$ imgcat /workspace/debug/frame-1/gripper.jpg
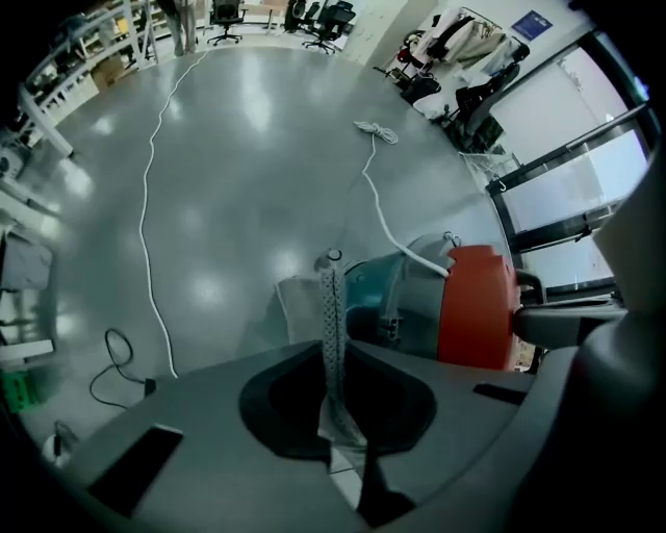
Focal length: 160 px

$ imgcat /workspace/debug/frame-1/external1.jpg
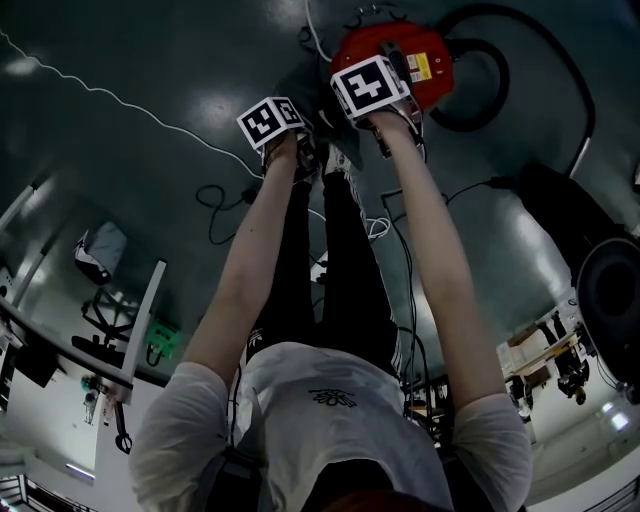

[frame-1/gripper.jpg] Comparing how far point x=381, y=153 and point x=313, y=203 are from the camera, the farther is point x=381, y=153.
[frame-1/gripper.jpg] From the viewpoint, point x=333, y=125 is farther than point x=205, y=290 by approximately 28.7 cm.
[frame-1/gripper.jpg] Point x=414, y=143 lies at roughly 91.7 cm from the camera.
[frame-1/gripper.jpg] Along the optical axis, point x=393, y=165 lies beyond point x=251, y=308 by 34.2 cm.
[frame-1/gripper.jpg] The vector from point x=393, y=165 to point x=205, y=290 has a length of 99.4 cm.
